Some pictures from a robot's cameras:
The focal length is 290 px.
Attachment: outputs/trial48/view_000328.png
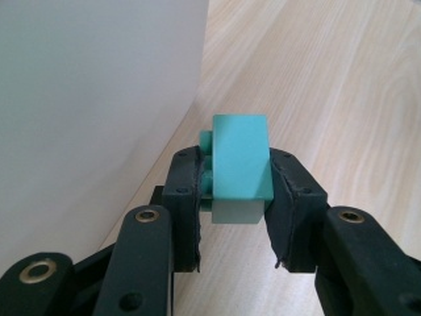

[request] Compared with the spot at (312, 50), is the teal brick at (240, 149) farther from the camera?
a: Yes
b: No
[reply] b
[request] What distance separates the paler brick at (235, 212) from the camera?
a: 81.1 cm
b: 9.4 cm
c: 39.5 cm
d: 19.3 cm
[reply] b
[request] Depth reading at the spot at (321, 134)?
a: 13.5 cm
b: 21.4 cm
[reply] b
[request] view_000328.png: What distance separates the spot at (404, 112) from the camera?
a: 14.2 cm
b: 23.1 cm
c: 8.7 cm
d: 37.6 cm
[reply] b
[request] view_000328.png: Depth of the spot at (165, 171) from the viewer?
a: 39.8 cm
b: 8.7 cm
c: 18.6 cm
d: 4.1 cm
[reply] c
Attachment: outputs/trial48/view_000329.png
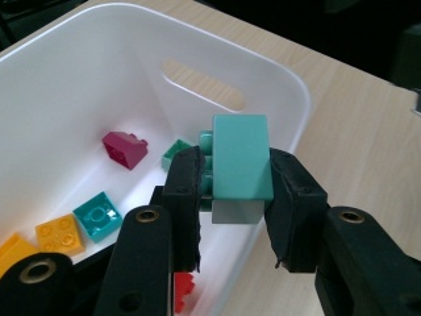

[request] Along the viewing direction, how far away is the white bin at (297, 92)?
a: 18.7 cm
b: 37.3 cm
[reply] a
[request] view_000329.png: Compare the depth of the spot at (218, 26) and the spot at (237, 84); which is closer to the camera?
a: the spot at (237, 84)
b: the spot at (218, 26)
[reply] a
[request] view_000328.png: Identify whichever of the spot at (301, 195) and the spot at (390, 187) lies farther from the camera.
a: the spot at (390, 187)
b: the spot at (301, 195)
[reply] a
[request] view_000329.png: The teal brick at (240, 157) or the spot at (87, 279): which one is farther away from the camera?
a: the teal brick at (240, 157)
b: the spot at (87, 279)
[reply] a
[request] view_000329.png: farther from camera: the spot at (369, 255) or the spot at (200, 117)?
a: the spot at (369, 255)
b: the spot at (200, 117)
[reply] b
